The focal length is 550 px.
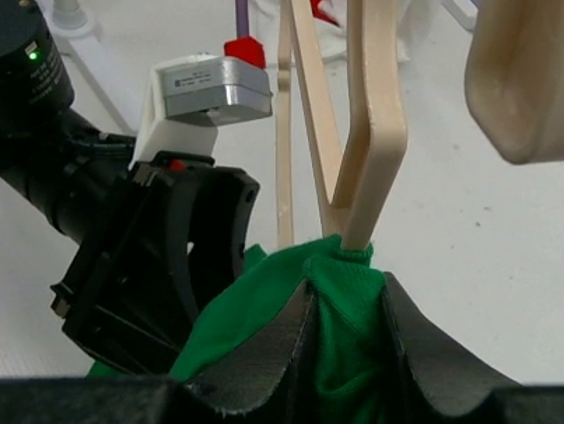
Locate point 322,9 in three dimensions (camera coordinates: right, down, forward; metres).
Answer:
(0.053, -0.266, 0.716)

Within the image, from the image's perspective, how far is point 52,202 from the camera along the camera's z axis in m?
0.311

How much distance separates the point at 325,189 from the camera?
5.67 inches

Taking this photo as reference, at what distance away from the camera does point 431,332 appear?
0.098m

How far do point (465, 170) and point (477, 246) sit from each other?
105 mm

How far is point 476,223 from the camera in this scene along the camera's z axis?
0.619 meters

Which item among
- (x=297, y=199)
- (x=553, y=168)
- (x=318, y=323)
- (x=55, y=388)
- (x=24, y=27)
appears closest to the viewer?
(x=55, y=388)

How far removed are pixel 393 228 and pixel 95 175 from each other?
37.6 centimetres

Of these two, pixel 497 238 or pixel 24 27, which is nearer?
pixel 24 27

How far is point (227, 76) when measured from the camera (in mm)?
259

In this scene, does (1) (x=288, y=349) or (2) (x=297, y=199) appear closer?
(1) (x=288, y=349)

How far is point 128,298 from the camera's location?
0.929 ft

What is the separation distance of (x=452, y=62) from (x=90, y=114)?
1.545 ft

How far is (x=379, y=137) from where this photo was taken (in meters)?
0.101

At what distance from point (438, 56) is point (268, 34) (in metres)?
0.240

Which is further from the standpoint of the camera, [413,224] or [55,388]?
[413,224]

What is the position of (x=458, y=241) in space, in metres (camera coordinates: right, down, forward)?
(0.199, 0.033, 0.604)

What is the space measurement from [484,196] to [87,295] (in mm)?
494

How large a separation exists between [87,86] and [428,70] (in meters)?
0.427

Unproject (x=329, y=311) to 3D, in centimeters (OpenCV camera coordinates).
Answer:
(1.1, 2.2, 12.2)

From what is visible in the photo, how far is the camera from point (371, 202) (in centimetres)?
11.6

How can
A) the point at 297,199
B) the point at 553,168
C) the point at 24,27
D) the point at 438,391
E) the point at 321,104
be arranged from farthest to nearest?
1. the point at 553,168
2. the point at 297,199
3. the point at 24,27
4. the point at 321,104
5. the point at 438,391

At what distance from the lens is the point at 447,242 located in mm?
602
